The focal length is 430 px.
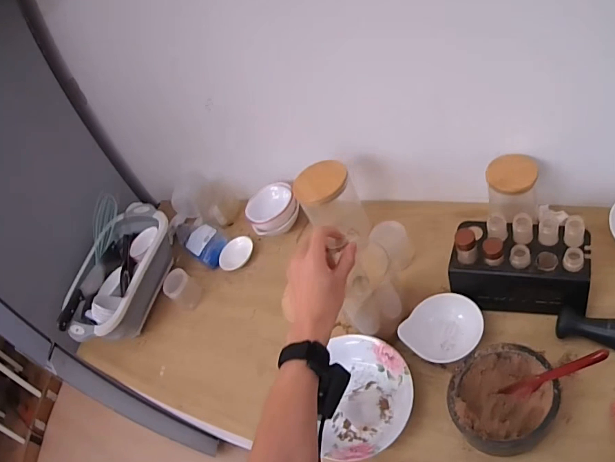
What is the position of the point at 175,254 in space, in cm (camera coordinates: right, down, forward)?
(-33.7, 5.5, 103.2)

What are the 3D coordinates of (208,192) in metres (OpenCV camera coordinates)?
(-0.246, -0.089, 1.014)

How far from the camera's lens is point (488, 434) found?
1.365ft

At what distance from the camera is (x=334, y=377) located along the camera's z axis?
0.473 m

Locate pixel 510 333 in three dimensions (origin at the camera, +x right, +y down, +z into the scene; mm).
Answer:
(298, 158, 571)

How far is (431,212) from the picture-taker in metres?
0.788

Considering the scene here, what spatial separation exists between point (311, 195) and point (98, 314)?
21.82 inches

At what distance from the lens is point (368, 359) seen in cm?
61.9

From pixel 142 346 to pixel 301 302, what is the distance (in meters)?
0.577

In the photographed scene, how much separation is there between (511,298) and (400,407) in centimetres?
22.7

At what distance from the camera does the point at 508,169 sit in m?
0.605

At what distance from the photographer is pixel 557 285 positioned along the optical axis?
0.514 meters

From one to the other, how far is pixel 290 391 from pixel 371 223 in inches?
17.52

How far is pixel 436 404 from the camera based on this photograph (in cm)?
54.3

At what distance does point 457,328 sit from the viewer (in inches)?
22.90

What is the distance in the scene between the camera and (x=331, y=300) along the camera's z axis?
0.491 m
